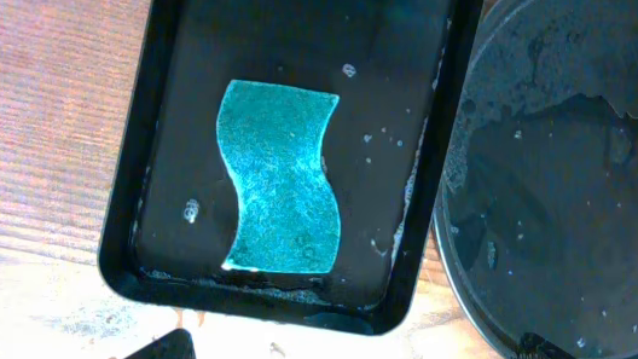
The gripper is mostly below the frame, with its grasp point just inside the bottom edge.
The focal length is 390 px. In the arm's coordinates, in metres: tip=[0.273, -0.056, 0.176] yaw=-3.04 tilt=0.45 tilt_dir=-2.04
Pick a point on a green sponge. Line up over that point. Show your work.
Green sponge: pixel (272, 116)
Going straight down, the gripper lands at: (283, 241)
Error right in the image ≈ -0.008 m
Error up in the image ≈ 0.083 m
Image right, in the arm's axes = (cos(yaw), sin(yaw)) = (cos(-3.04), sin(-3.04)) = (-0.995, -0.101)
Image up, in the arm's axes = (-sin(yaw), cos(yaw)) = (0.101, -0.995)
Move = error right · image right + error up · image up = -0.008 · (-0.995, -0.101) + 0.083 · (0.101, -0.995) = (0.016, -0.082) m
New position = tip + move = (0.273, -0.056) + (0.016, -0.082) = (0.289, -0.138) m
Length of the move = √(0.016² + (-0.082)²) = 0.084 m
Lined up before moving (within 0.02 m)? 0.084 ≥ 0.02, so no
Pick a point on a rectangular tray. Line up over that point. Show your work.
Rectangular tray: pixel (280, 39)
Going straight down, the gripper lands at: (283, 241)
Error right in the image ≈ -0.002 m
Error up in the image ≈ 0.135 m
Image right, in the arm's axes = (cos(yaw), sin(yaw)) = (cos(-3.04), sin(-3.04)) = (-0.995, -0.101)
Image up, in the arm's axes = (-sin(yaw), cos(yaw)) = (0.101, -0.995)
Move = error right · image right + error up · image up = -0.002 · (-0.995, -0.101) + 0.135 · (0.101, -0.995) = (0.016, -0.134) m
New position = tip + move = (0.273, -0.056) + (0.016, -0.134) = (0.289, -0.190) m
Length of the move = √(0.016² + (-0.134)²) = 0.135 m
Lined up before moving (within 0.02 m)? 0.135 ≥ 0.02, so no
